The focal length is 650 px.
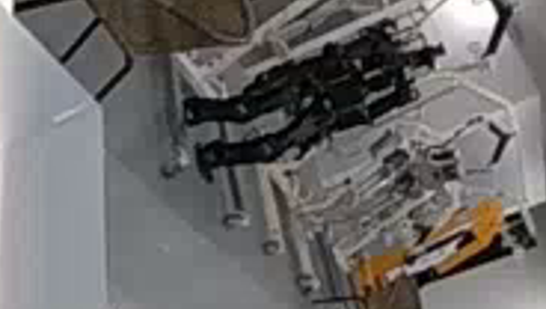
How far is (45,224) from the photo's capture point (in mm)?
446

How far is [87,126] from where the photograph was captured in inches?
19.11

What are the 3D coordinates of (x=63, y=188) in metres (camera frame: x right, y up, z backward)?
(-0.145, -0.025, -0.458)

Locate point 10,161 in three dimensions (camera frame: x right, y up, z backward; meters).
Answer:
(-0.196, -0.007, -0.497)

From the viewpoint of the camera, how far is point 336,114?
328.0 centimetres

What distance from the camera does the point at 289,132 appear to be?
3281mm

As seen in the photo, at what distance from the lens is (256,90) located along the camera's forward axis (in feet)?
10.41

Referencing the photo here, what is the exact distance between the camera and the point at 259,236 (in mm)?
4061

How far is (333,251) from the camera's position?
17.724 feet

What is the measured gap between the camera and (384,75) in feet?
10.21

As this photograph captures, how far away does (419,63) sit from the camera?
3088mm

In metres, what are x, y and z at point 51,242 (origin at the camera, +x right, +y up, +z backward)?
(-0.147, -0.059, -0.434)
